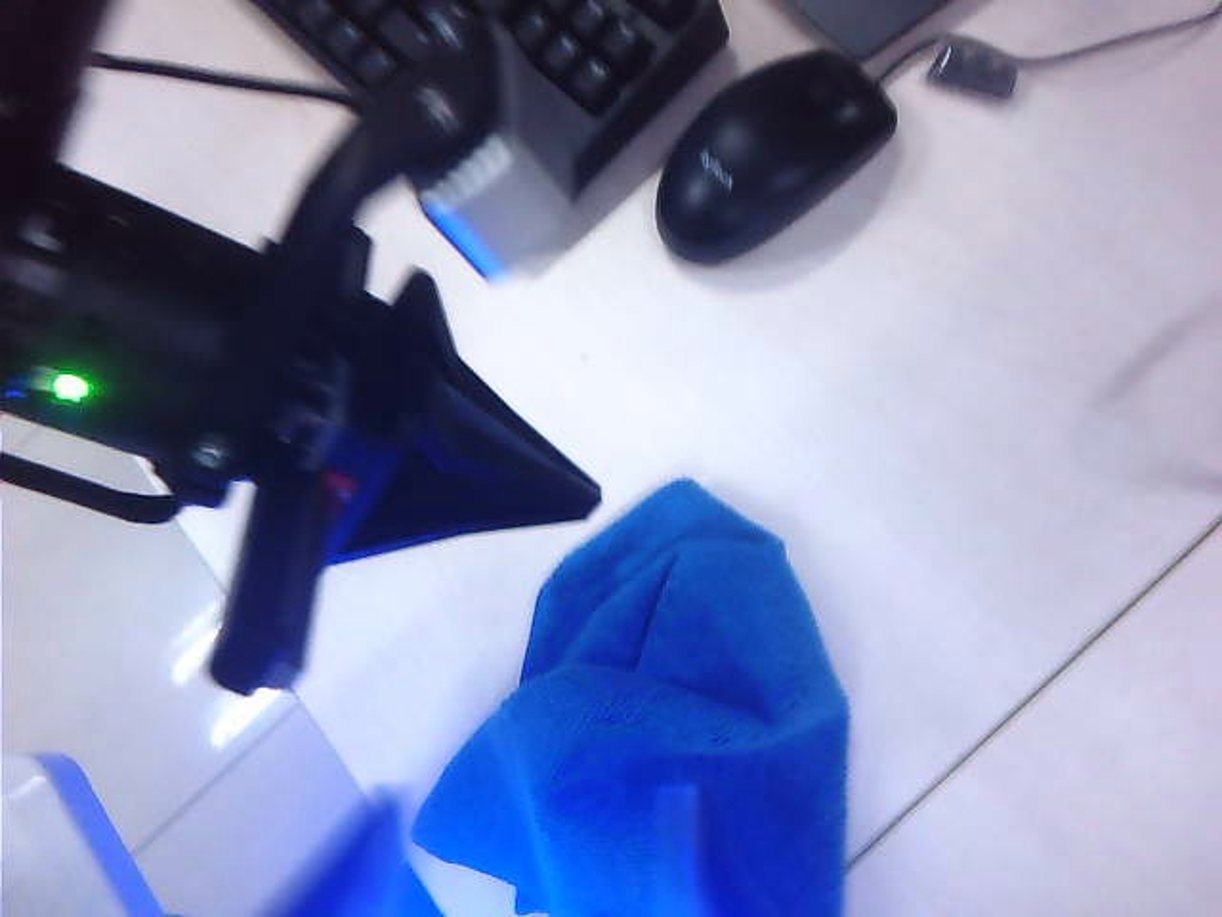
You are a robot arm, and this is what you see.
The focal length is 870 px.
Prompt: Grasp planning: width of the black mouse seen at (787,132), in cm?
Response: I'd put it at 6.0 centimeters.

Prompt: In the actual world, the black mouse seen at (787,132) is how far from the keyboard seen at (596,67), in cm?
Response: I get 8.7 centimeters.

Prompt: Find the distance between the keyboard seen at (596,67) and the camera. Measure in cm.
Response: Depth: 37.2 centimeters.

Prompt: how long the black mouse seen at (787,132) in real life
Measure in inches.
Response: around 4.2 inches

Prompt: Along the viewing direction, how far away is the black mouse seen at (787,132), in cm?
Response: Looks like 35.7 centimeters.

